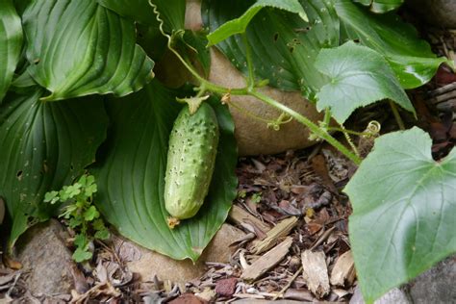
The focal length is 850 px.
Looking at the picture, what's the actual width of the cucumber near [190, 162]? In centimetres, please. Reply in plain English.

For the cucumber near [190, 162], the width is 4.7 cm.

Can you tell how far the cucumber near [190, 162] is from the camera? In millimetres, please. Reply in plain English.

Measured from the camera, the cucumber near [190, 162] is 837 mm away.

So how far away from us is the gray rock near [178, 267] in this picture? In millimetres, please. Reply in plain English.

The distance from the camera to the gray rock near [178, 267] is 849 mm.

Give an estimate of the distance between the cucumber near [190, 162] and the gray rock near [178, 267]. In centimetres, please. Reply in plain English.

From the cucumber near [190, 162] to the gray rock near [178, 267] it is 10.7 cm.

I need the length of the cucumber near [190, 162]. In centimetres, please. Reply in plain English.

The estimate for the length of the cucumber near [190, 162] is 12.2 cm.

